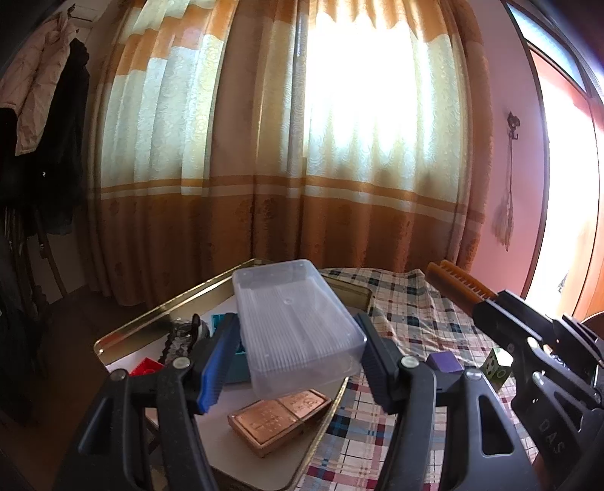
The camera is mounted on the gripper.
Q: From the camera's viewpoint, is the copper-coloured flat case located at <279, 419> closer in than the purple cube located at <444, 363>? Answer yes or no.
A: Yes
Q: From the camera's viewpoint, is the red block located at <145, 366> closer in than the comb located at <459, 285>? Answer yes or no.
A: No
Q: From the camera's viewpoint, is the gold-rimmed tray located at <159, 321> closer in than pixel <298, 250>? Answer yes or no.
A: Yes
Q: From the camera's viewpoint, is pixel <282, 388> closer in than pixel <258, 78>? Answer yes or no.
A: Yes
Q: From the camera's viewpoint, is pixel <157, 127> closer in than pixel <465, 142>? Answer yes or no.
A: No
